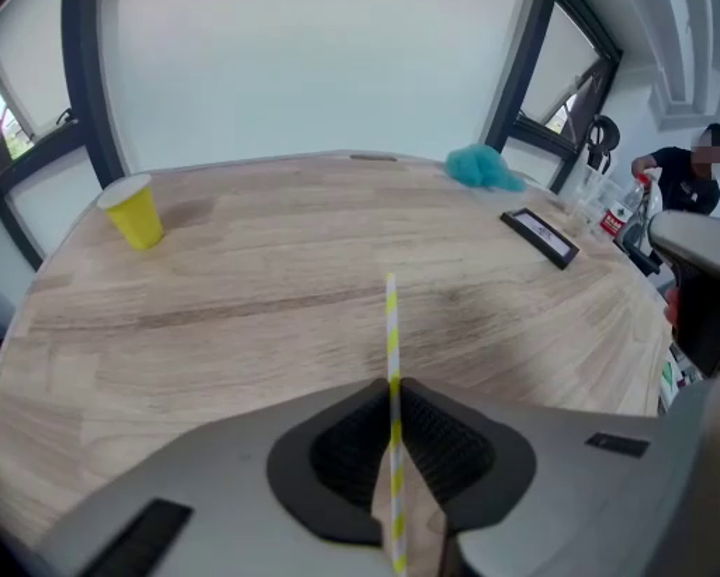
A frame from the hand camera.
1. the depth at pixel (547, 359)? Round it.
16 centimeters
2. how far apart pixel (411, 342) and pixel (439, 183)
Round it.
37 centimeters
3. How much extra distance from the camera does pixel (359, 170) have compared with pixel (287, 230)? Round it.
14 centimeters
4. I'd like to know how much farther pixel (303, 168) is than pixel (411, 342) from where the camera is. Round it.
20 centimeters
